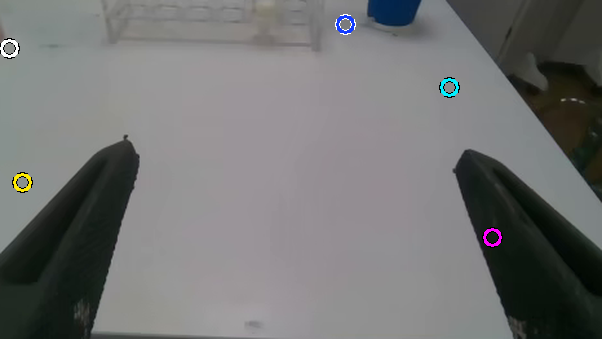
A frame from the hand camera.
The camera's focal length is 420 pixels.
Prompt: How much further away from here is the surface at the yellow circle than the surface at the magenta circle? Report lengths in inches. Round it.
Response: About 7 inches.

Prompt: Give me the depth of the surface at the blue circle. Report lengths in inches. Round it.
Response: About 21 inches.

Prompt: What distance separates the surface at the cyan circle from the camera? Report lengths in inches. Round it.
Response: About 17 inches.

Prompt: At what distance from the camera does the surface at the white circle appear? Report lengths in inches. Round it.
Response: About 17 inches.

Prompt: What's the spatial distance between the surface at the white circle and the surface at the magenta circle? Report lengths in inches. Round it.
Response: About 20 inches.

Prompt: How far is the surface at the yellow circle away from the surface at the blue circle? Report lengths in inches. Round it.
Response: About 16 inches.

